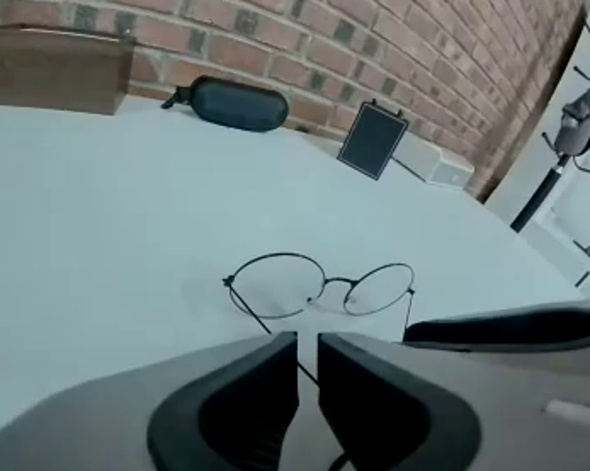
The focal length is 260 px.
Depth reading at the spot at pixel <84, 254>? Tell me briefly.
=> The spot at pixel <84, 254> sits about 5.7 inches away.
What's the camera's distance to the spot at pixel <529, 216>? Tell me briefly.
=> 30.2 inches or so.
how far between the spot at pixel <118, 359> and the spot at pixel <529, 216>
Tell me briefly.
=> Around 46.8 inches, point to point.
